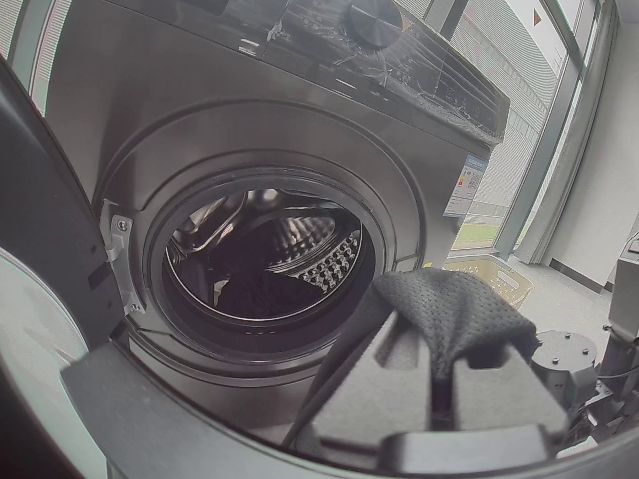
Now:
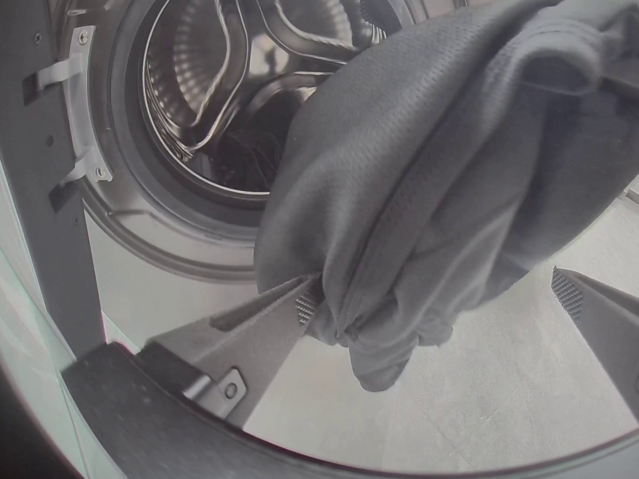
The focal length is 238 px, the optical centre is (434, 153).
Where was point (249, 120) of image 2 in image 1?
[241, 240]
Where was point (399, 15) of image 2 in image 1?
[366, 225]
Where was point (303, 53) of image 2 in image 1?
[293, 192]
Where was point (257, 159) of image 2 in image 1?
[249, 290]
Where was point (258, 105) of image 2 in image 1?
[250, 229]
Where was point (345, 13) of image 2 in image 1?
hidden
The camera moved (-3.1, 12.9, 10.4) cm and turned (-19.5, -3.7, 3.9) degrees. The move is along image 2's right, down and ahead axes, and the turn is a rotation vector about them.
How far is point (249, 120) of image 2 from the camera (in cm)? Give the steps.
In image 1: (241, 240)
Lens distortion: too large to triangulate
Estimated depth ≈ 39.1 cm
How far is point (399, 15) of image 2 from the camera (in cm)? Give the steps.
In image 1: (366, 225)
Lens distortion: too large to triangulate
Estimated depth ≈ 21.4 cm
